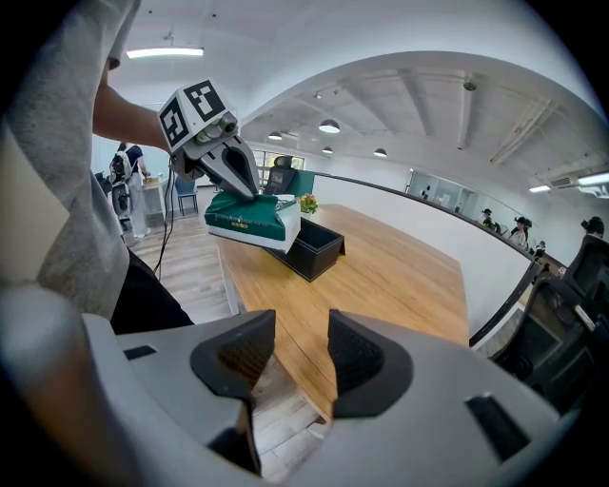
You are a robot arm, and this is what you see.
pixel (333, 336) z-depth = 91mm.
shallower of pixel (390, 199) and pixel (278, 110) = Pixel (390, 199).
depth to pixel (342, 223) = 807mm.
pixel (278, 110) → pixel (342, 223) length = 5839mm.
